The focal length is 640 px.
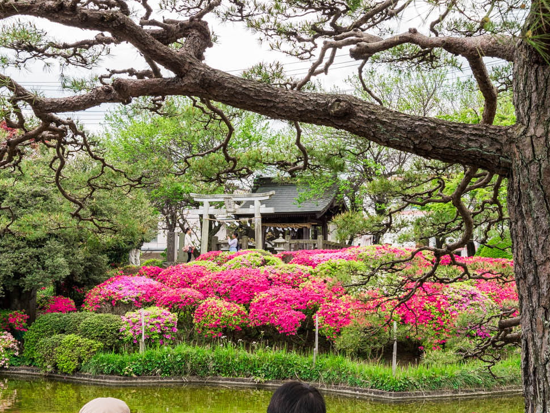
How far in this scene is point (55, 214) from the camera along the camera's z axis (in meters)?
9.76

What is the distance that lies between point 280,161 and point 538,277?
257 cm

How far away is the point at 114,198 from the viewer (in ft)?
44.1

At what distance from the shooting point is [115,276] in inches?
605

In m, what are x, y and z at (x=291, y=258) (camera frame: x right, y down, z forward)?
(0.45, 1.36, 16.74)

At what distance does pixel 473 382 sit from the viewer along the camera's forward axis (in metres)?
9.92

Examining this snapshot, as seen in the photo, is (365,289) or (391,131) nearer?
(391,131)

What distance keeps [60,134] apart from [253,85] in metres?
1.84

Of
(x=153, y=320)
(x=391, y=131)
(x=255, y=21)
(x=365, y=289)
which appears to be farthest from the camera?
(x=153, y=320)

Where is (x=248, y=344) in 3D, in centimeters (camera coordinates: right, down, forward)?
(-51, 269, 1255)

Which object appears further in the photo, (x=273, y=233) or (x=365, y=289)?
(x=273, y=233)

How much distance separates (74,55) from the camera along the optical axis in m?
4.63

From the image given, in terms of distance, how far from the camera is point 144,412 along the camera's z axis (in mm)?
9036

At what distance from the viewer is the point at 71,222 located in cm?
1080

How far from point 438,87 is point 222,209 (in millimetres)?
6977

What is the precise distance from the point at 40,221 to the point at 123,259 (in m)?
7.22

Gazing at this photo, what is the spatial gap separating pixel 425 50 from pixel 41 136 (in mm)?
2697

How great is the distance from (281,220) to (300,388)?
21.0 meters

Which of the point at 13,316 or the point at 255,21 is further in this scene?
the point at 13,316

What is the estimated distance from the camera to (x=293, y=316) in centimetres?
1179

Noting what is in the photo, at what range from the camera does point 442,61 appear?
4865 millimetres

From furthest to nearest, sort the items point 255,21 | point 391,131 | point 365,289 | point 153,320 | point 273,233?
point 273,233 → point 153,320 → point 365,289 → point 255,21 → point 391,131

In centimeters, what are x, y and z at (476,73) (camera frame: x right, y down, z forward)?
(114, -75, 356)
